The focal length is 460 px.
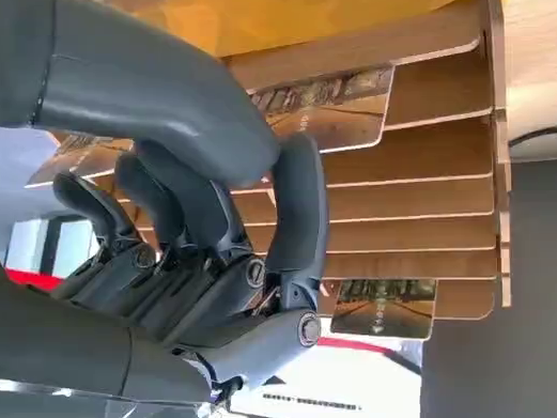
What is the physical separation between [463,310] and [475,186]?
3.19 inches

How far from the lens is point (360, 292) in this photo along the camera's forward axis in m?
0.243

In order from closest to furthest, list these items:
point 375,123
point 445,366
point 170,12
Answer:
point 375,123
point 170,12
point 445,366

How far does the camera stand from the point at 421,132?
189 millimetres

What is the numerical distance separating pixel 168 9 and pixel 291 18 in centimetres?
6.3

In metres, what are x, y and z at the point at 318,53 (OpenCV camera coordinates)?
(0.013, -0.053, 0.160)

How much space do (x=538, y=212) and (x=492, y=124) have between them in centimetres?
19.9

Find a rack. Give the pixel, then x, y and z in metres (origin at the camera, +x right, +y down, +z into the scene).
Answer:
[420, 197], at (0.061, -0.005, 0.200)

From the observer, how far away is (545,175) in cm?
33.9

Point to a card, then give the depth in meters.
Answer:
(335, 112), 0.144 meters

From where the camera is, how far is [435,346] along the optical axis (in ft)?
0.993

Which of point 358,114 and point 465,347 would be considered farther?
point 465,347

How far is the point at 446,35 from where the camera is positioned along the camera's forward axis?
140 mm

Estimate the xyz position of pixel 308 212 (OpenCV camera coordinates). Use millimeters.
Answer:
(8, 1, 131)

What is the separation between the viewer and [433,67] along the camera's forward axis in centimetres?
16.3

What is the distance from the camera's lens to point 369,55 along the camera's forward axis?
0.151 meters

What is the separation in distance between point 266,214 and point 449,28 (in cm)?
12.1

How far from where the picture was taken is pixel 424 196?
0.200 meters

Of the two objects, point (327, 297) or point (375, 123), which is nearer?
point (375, 123)
